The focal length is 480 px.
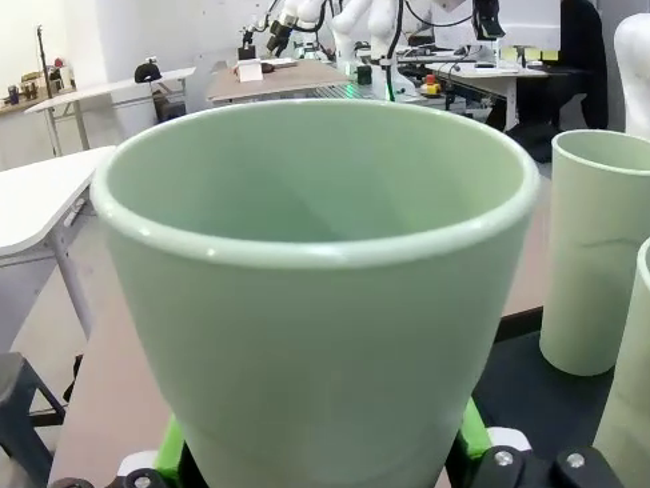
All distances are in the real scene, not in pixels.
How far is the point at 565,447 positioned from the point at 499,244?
0.259 m

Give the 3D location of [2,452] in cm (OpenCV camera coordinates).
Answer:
(-108.9, 70.8, 126.5)

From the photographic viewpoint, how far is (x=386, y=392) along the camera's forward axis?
0.067 m

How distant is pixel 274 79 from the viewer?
1979 millimetres

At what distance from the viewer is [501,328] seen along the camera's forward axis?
35.1 cm

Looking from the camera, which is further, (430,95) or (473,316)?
(430,95)

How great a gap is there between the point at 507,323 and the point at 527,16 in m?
2.015

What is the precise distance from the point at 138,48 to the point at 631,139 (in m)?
4.489

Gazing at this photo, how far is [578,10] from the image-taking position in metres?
2.256

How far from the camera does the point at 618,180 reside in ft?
0.742

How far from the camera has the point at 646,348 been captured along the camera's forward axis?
5.29 inches

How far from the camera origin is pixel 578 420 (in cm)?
26.9

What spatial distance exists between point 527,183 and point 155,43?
5168mm

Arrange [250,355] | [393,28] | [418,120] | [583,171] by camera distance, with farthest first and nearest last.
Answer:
[393,28]
[583,171]
[418,120]
[250,355]

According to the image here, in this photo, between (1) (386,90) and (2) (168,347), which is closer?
(2) (168,347)

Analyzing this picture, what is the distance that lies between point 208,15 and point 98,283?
3374 millimetres

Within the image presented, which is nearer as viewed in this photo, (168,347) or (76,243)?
(168,347)

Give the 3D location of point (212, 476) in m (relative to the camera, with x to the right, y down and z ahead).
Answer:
(-0.023, 0.048, 0.090)

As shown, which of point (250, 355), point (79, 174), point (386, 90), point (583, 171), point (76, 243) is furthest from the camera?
point (76, 243)

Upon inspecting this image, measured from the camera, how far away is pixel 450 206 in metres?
0.103

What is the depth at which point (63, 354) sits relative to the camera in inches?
71.89

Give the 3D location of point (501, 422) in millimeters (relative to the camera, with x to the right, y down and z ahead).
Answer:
(112, 114, 280)

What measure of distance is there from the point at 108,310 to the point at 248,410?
0.431 m
